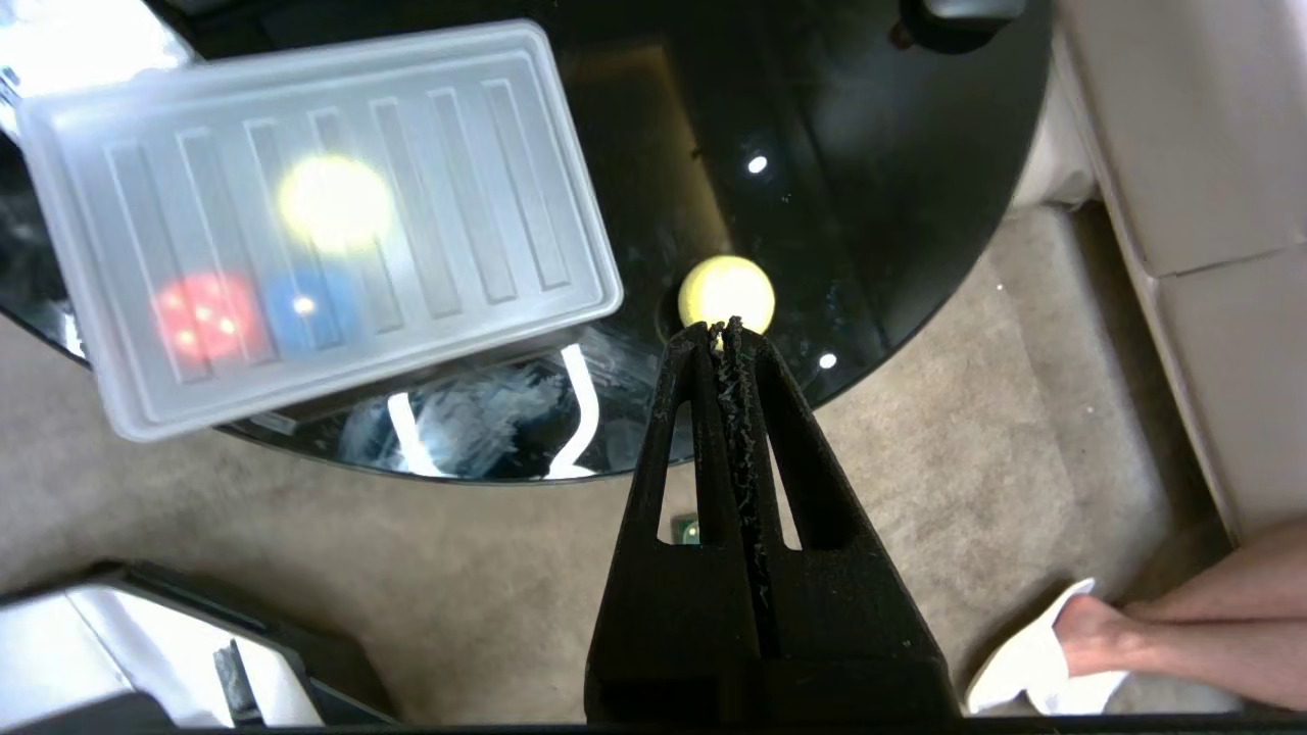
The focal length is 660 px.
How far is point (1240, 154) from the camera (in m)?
0.790
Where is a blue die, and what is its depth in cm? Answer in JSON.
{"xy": [311, 306], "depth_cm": 35.8}
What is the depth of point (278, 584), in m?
0.769
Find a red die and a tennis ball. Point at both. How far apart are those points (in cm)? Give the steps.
Red die: at (203, 313), depth ≈ 34.3 cm
Tennis ball: at (334, 201), depth ≈ 36.5 cm
Gap across the image ≈ 8.7 cm
Depth gap = 36.5 − 34.3 = 2.2 cm
Straight-line distance = √(gap across the image² + depth gap²) = √(8.7² + 2.2²) = 9.0 cm
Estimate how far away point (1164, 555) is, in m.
1.151
